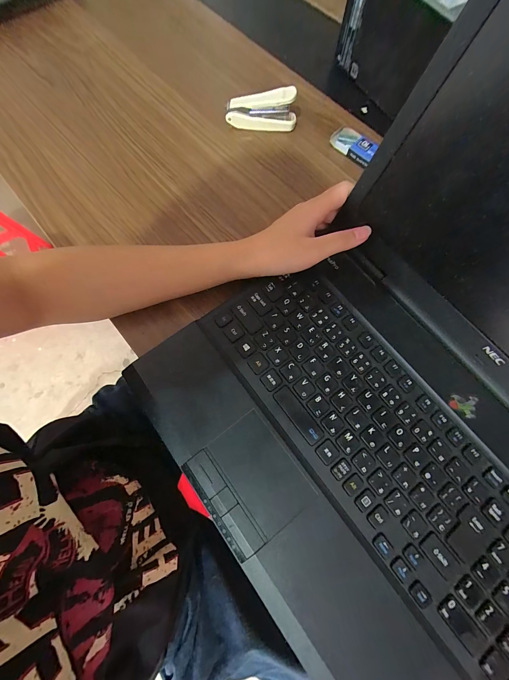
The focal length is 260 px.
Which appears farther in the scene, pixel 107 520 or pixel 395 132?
pixel 107 520

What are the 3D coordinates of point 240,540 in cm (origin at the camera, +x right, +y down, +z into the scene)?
(-1.1, 15.5, 20.2)

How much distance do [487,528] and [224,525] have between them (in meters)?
0.21

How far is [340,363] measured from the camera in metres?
0.24

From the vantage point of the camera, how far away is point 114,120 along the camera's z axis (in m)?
0.38

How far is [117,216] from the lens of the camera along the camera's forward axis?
320 mm

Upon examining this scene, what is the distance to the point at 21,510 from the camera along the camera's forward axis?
0.18m

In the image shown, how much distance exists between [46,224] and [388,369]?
1.370 ft

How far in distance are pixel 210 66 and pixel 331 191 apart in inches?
17.20

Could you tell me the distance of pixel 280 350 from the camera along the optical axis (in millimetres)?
244

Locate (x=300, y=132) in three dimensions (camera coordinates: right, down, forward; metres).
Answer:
(0.062, -0.282, 0.355)

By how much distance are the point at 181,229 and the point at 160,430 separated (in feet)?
0.77

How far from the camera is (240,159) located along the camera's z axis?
0.35 meters

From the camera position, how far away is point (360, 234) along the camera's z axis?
9.24 inches

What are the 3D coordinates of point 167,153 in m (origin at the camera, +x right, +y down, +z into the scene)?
(-0.116, -0.249, 0.348)

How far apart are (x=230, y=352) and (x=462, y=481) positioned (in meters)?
0.22

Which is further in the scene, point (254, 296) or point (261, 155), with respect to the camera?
point (261, 155)

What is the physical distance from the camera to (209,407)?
0.23 m

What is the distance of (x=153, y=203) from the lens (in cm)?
32.8

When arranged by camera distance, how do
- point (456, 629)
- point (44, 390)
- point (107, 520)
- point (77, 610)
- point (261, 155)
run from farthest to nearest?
point (44, 390), point (261, 155), point (107, 520), point (77, 610), point (456, 629)

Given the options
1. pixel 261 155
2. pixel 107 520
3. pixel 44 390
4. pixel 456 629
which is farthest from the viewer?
pixel 44 390

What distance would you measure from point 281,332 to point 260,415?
0.260ft
